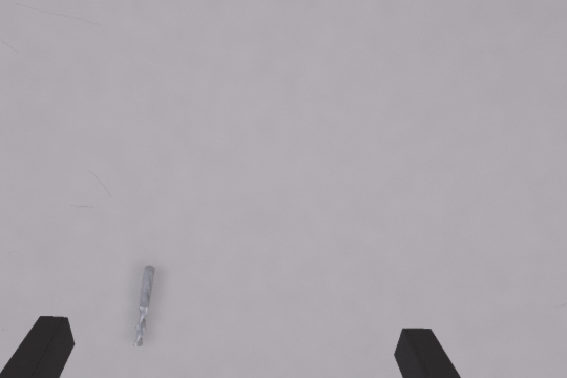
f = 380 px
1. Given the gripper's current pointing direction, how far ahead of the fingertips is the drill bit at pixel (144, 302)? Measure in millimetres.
95 millimetres
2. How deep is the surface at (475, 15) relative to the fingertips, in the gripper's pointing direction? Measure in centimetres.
10.8 centimetres
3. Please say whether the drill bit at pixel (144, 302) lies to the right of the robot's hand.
no
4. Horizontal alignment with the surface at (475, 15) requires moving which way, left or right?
right
